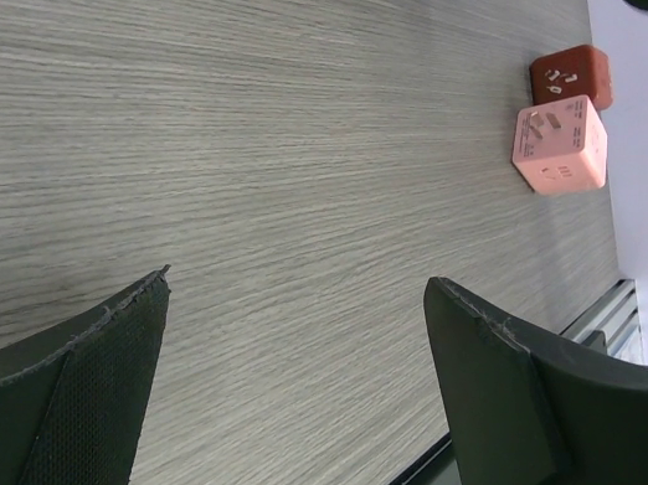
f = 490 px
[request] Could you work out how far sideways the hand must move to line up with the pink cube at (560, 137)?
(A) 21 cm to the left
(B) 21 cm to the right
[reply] B
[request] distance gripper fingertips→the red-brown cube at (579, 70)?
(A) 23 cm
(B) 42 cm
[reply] B
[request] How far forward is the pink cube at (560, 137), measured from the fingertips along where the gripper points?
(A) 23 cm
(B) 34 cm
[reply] A
